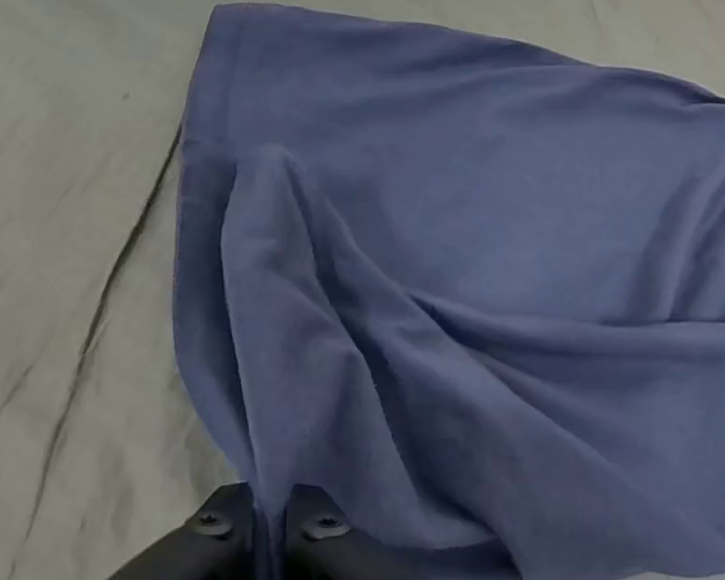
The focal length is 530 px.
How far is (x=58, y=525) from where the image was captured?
14.2 centimetres

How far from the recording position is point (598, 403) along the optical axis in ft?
0.66

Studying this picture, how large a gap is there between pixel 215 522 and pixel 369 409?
0.08 meters

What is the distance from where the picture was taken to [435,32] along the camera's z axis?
0.30 meters

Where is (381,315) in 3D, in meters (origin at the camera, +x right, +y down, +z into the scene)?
(0.007, 0.009, 0.191)

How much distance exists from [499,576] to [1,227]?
24.3 cm

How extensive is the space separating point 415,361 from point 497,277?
0.07 metres

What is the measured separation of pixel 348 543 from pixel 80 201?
0.19 metres

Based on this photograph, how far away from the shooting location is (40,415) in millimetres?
159

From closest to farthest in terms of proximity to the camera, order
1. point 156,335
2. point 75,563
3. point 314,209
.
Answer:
1. point 75,563
2. point 156,335
3. point 314,209

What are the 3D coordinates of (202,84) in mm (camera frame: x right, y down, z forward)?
(-81, -107, 250)

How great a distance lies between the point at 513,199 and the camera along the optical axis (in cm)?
25.3

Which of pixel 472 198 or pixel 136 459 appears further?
pixel 472 198

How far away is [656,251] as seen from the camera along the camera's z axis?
0.25m

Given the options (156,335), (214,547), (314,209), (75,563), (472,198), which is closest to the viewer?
(214,547)

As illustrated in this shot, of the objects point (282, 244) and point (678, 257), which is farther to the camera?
point (678, 257)

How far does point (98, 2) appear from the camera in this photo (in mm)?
289

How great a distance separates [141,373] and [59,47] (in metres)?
0.22

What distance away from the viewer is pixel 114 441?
0.530 feet

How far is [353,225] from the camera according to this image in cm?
22.1

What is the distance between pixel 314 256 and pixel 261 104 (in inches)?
3.98

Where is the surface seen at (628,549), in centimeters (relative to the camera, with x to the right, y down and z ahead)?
(10.3, 9.6, 16.8)

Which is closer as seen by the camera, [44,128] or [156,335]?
[156,335]
